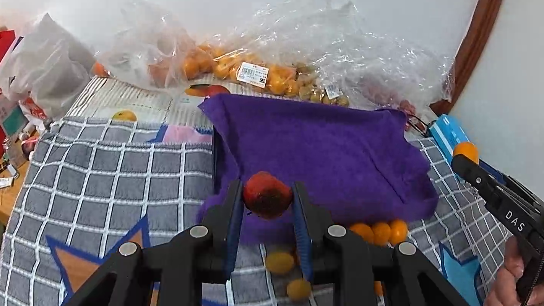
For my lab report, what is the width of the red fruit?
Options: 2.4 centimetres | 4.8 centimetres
2.4 centimetres
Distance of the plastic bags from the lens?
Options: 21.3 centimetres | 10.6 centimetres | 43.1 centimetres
43.1 centimetres
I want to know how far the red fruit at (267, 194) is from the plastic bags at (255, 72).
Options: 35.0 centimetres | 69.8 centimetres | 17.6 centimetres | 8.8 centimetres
35.0 centimetres
